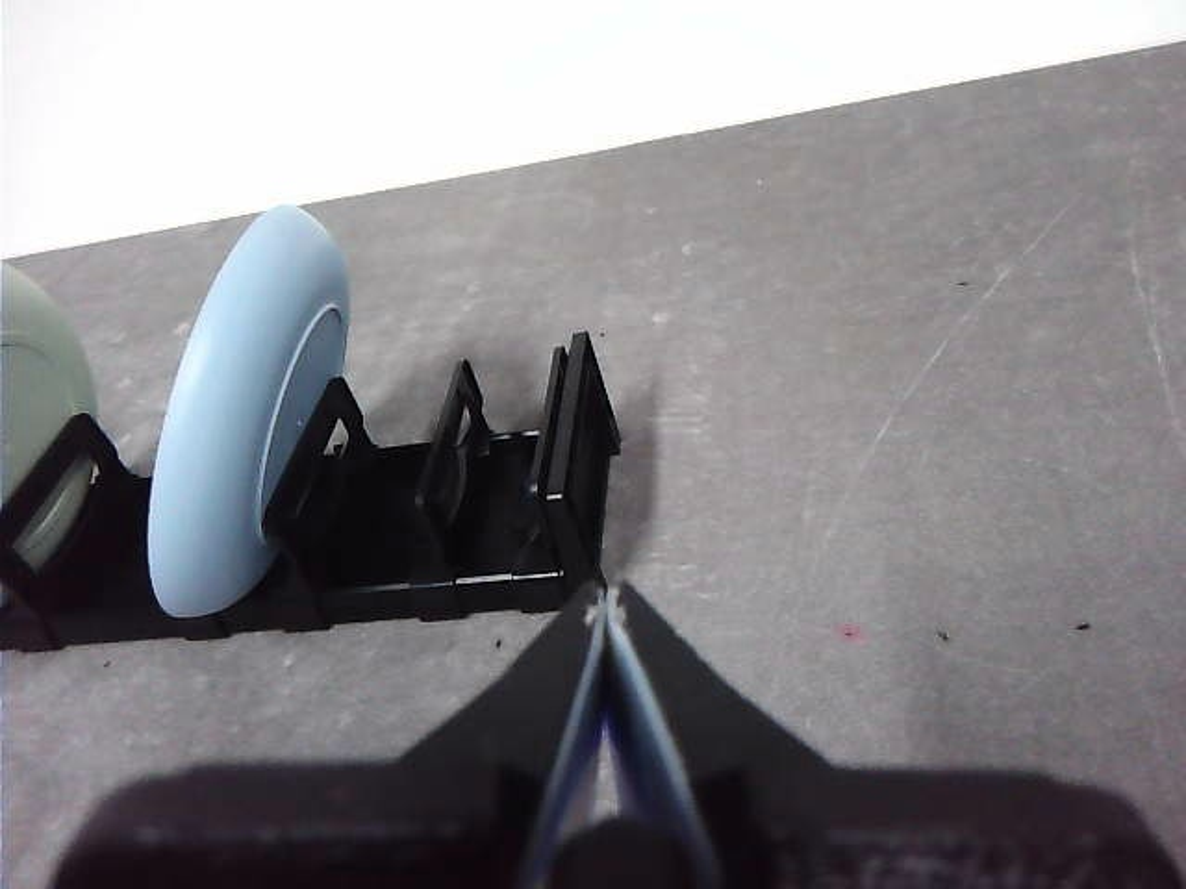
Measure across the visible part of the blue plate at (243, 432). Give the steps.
True size ≈ 18.5 cm
Edge pixels: (171, 616), (314, 219)
Size in pixels = √((314 - 171)² + (616 - 219)²) = 422 px
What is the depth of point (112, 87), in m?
0.773
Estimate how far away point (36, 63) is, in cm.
75.9
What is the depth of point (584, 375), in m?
0.420
